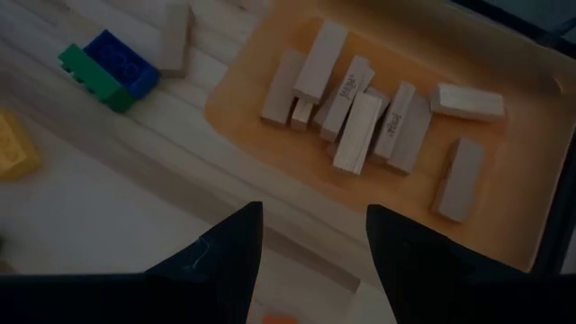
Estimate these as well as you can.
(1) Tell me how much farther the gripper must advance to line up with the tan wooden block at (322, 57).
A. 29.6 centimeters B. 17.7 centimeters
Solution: B
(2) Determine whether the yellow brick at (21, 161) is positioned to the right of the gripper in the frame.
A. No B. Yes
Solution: A
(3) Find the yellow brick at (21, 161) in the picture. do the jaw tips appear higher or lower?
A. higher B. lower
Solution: B
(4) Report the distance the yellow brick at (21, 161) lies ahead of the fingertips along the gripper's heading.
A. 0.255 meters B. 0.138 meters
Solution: B
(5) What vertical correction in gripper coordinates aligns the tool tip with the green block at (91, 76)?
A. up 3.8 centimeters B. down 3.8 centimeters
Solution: A
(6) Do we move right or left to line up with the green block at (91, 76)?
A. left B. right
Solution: A
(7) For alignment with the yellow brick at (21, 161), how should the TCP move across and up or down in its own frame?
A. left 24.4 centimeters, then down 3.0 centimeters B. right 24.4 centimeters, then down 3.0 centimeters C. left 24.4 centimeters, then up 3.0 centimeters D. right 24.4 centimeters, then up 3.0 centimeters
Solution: A
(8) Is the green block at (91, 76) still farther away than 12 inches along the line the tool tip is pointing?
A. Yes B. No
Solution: B
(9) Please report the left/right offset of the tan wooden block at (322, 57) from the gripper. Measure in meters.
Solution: right 0.017 meters
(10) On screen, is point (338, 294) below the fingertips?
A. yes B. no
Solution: A
